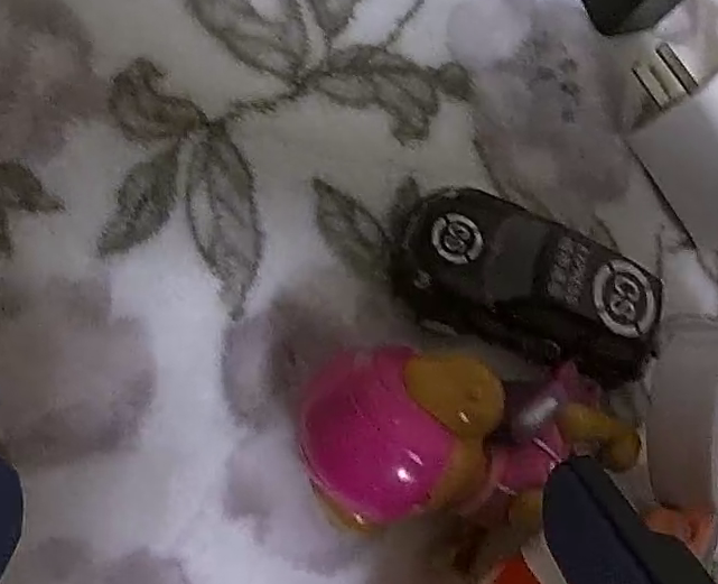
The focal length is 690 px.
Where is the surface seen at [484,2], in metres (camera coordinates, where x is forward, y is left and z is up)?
(0.192, -0.039, 0.086)

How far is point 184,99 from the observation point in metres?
0.163

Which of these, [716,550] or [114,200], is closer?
[114,200]

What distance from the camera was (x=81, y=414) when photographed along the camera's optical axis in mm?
145

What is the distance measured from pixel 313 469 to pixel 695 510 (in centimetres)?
9.8

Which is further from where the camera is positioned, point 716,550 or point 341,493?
point 716,550

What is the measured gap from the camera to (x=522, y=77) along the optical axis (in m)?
0.191

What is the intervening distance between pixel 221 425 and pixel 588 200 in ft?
0.391

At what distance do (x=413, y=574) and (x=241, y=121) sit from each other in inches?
4.75

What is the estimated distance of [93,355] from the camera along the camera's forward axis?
0.485 ft

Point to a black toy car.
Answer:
[529, 284]

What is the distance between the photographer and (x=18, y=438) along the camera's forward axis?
140 millimetres

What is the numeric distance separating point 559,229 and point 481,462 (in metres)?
0.057

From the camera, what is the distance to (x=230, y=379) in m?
0.156

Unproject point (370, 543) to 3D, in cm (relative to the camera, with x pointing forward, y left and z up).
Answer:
(15.9, -0.4, -6.1)

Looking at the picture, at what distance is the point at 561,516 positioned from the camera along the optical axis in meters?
0.109

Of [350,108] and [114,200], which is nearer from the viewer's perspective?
[114,200]

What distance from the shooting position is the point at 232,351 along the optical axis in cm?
15.7
